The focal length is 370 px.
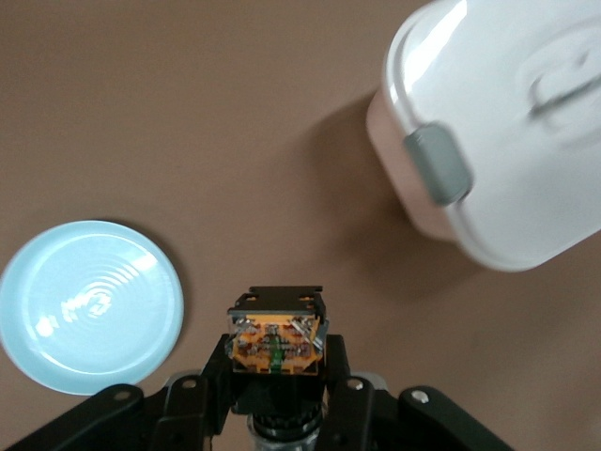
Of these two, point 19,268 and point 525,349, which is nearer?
point 19,268

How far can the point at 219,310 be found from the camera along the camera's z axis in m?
0.419

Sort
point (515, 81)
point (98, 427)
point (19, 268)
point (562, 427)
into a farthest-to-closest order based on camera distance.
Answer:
point (562, 427) → point (19, 268) → point (515, 81) → point (98, 427)

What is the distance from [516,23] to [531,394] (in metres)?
0.444

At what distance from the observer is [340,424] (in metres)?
0.090

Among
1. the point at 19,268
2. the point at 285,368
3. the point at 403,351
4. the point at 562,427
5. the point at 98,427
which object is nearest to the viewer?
the point at 98,427

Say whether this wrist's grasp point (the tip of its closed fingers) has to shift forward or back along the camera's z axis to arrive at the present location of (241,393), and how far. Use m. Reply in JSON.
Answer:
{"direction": "back", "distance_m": 0.034}

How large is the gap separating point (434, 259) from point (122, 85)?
1.379 ft

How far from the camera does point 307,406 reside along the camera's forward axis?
0.424 ft

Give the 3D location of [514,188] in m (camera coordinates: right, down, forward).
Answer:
(0.175, -0.034, 0.301)

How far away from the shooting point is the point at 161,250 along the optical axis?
1.346 ft

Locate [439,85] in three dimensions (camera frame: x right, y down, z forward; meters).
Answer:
(0.110, -0.116, 0.291)

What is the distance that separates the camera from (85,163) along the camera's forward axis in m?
0.399

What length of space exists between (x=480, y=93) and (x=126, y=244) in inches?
14.74

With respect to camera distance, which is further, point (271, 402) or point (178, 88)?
point (178, 88)

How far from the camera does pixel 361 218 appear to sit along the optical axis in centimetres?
44.2

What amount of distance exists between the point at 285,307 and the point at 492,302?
1.395ft

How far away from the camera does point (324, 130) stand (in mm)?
435

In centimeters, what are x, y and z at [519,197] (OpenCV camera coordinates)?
(18.0, -2.7, 30.1)

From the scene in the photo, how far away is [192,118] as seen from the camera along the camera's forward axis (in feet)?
1.359

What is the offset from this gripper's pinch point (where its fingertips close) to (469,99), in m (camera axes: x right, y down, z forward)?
(0.145, -0.168, 0.130)

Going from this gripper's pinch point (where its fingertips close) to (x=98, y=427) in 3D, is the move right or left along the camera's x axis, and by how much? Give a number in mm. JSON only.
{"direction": "left", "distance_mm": 44}

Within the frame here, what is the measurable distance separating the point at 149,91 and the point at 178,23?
0.085 metres

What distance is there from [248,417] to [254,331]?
0.036m

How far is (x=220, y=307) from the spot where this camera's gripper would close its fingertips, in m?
0.271

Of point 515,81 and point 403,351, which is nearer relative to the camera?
point 515,81

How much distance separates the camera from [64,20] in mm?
395
